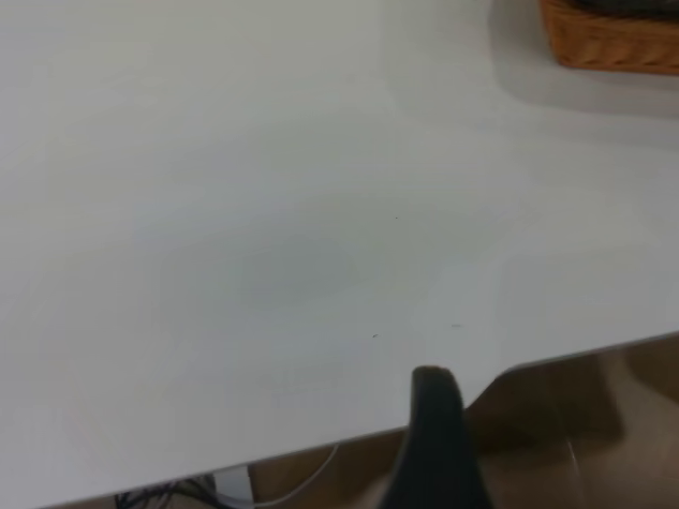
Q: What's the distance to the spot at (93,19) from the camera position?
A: I'd estimate 57.0 centimeters.
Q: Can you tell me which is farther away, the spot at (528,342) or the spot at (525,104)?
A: The spot at (525,104) is more distant.
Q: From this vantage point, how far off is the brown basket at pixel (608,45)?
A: Approximately 49.5 centimeters.
